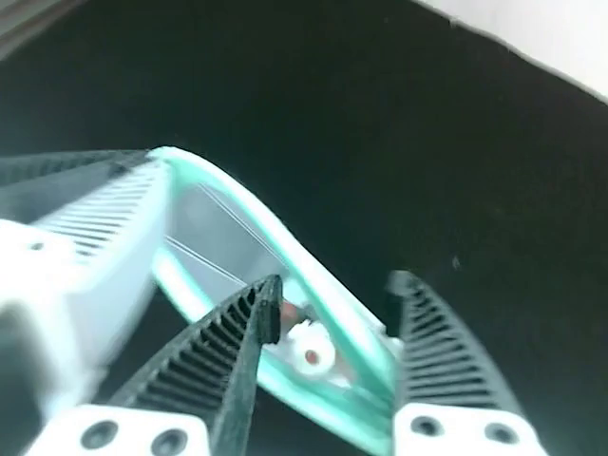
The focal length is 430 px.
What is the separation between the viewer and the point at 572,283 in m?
0.326

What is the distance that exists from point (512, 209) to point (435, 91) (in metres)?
0.145

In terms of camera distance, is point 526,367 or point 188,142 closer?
point 526,367

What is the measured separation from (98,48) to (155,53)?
71 mm

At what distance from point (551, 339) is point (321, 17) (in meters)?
0.401

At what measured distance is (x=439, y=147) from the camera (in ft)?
1.299

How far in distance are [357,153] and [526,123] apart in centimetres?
16.0

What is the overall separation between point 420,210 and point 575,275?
4.97 inches

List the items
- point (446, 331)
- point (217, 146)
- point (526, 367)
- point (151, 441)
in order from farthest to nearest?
point (217, 146), point (526, 367), point (446, 331), point (151, 441)

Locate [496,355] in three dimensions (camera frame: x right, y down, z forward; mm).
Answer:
(129, 91, 305)

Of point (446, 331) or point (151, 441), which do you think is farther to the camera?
point (446, 331)

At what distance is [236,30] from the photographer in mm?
489

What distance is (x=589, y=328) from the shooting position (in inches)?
12.15

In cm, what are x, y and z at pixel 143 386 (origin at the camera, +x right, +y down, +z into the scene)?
(-3.5, 3.2, 8.8)

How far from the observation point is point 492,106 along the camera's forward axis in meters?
0.413

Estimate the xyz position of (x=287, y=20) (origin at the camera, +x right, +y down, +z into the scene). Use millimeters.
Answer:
(-31, -237, 490)

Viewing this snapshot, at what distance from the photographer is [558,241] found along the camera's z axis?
13.51 inches

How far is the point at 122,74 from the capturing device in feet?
1.540

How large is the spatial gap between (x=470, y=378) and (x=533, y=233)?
29.7 centimetres

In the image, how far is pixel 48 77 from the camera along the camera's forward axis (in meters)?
0.477

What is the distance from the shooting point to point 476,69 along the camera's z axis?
0.436 meters

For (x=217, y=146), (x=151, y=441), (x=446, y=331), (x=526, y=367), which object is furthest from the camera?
(x=217, y=146)

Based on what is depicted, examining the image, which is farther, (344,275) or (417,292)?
(344,275)
